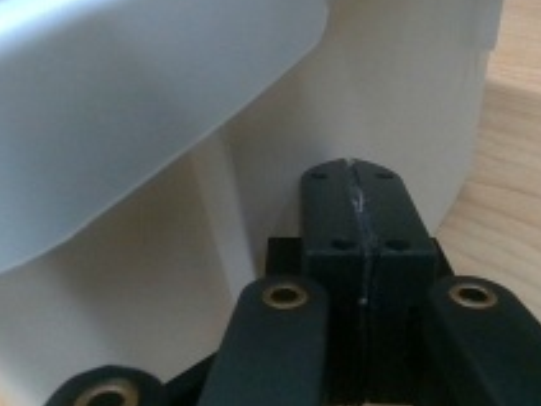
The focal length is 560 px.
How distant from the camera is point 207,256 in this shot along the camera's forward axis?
0.287 ft

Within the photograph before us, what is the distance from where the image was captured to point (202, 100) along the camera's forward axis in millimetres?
66

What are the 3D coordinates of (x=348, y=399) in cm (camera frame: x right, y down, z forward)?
(1.2, 2.9, 8.2)

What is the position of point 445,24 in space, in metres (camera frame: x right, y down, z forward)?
(0.046, -0.047, 0.144)

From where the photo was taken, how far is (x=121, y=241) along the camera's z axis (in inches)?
2.94

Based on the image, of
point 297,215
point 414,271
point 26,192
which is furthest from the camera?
point 297,215

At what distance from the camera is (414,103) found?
0.468ft

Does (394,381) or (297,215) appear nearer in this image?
(394,381)

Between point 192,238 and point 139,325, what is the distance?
0.015m

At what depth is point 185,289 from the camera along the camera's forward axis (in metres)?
0.088

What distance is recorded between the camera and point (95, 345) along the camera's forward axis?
0.082 metres

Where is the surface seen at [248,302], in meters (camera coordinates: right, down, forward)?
(-0.003, 0.013, 0.071)

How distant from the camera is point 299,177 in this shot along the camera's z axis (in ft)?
0.322

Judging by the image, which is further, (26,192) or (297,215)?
(297,215)

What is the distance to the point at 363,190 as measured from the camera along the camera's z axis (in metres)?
0.093

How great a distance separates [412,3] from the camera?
0.378 ft

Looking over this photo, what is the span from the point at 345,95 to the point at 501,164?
5.42 inches

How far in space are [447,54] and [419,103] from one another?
21 millimetres

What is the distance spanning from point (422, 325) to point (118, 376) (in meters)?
0.039

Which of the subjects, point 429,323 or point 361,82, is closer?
point 429,323

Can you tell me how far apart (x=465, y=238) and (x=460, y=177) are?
0.076 feet

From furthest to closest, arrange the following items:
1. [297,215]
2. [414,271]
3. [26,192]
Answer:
[297,215], [414,271], [26,192]

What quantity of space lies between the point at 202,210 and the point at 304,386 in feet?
0.111
